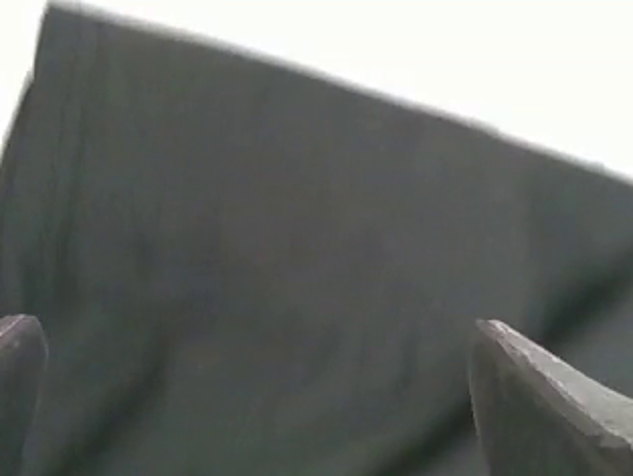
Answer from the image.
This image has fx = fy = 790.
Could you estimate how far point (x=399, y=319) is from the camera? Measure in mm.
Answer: I'd estimate 264 millimeters.
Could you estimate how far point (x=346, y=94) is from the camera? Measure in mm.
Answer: I'd estimate 251 millimeters.
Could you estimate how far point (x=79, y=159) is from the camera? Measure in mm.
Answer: I'd estimate 230 millimeters.
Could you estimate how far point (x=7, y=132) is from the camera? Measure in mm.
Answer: I'd estimate 224 millimeters.
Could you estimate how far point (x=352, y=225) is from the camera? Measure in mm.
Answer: I'd estimate 256 millimeters.
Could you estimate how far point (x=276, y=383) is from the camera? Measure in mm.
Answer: I'd estimate 254 millimeters.
